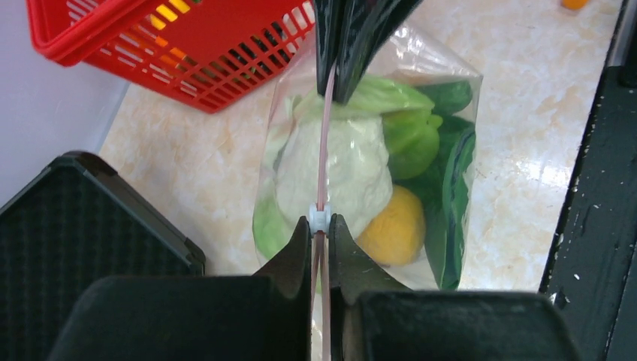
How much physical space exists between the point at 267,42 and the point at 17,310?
0.47 metres

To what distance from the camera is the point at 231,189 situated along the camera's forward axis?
0.49 metres

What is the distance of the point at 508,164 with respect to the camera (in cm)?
38.2

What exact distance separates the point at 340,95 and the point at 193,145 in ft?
1.44

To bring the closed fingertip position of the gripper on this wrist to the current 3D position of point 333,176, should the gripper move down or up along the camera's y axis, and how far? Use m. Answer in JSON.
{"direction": "up", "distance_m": 0.022}

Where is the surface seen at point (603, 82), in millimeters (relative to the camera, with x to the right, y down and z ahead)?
(322, -113, 370)

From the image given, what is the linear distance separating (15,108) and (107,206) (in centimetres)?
28.2

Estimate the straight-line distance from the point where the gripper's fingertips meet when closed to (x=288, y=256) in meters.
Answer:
0.05

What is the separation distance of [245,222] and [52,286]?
0.25m

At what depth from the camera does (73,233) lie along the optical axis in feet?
1.28

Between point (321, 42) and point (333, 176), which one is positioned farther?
point (333, 176)

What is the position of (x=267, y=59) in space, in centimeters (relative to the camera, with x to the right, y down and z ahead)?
(-7.7, -16.6, 44.3)

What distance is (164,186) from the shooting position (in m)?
0.53

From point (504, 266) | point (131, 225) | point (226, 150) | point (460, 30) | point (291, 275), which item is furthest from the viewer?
point (226, 150)

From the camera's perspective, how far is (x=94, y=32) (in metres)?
0.29

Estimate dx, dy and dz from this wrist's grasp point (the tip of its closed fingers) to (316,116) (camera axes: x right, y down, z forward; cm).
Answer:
(-0.4, -5.4, 2.9)

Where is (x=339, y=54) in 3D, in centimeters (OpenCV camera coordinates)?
(0.6, -5.1, 13.0)

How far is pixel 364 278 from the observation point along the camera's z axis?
0.268ft

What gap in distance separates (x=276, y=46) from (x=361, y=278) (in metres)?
0.41

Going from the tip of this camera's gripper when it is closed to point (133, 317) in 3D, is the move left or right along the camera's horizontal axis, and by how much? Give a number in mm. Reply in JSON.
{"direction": "left", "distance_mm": 18}

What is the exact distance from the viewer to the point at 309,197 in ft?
0.56

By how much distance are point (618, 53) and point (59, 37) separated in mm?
581

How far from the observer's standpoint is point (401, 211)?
0.737ft

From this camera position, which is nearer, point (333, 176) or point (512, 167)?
point (333, 176)

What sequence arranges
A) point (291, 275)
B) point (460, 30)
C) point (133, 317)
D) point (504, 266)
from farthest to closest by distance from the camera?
point (460, 30) > point (504, 266) > point (291, 275) > point (133, 317)

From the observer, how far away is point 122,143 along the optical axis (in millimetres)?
576
